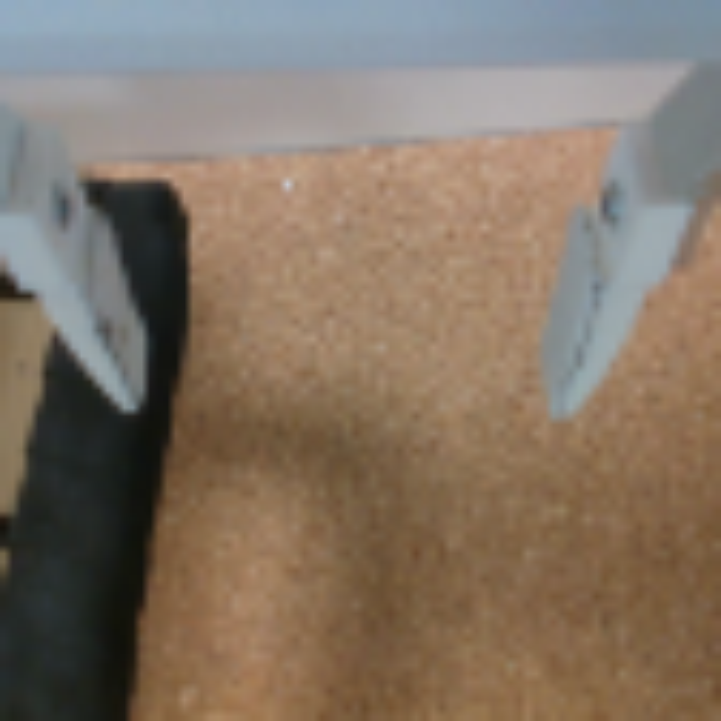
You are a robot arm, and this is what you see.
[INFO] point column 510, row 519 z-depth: 34 cm
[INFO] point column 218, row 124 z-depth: 43 cm
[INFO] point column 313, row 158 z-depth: 44 cm
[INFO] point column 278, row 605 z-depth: 33 cm
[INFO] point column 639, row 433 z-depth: 35 cm
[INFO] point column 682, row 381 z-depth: 36 cm
